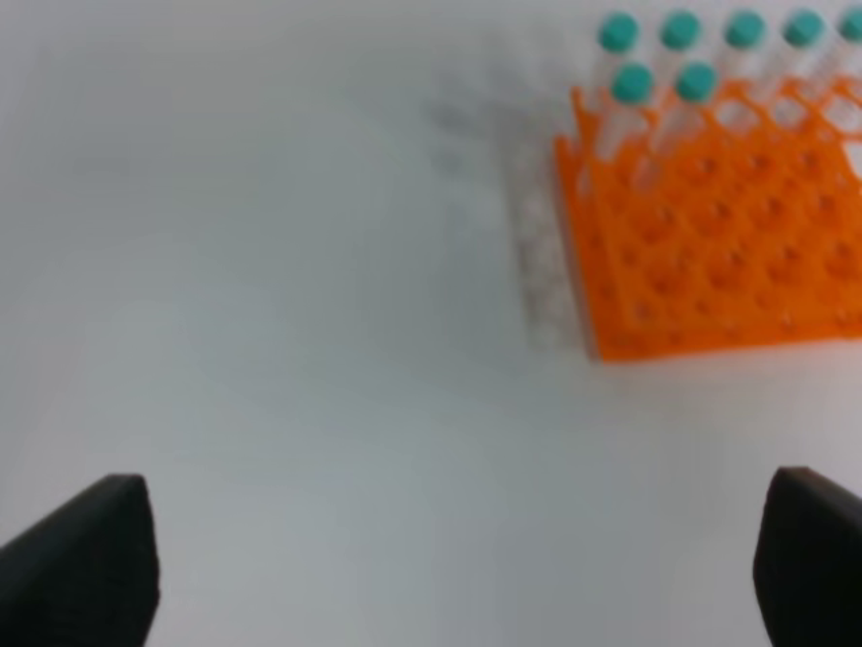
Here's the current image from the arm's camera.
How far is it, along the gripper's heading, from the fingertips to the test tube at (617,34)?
Around 323 mm forward.
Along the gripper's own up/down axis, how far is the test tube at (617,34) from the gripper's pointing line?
50 mm up.
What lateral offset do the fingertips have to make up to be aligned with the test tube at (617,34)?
Estimate: 86 mm right.
